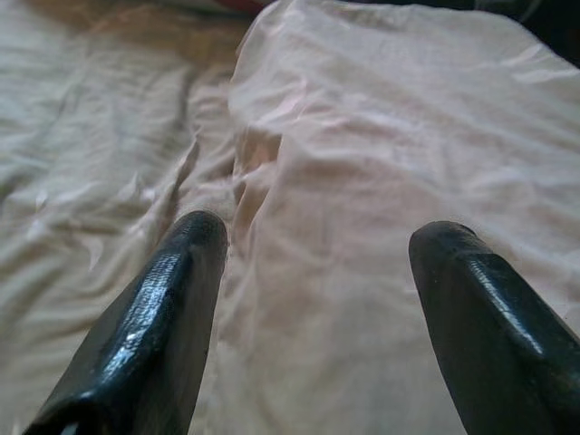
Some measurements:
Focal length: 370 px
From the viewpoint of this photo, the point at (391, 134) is 286mm away.
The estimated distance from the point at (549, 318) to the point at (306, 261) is 151mm.
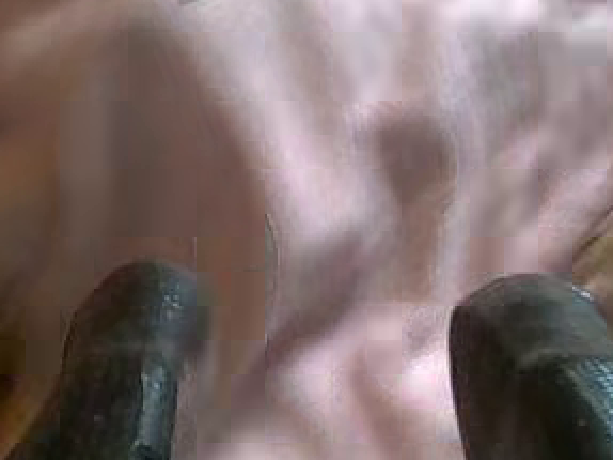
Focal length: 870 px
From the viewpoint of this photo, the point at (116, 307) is 92mm away.
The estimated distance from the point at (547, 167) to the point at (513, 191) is 19mm.
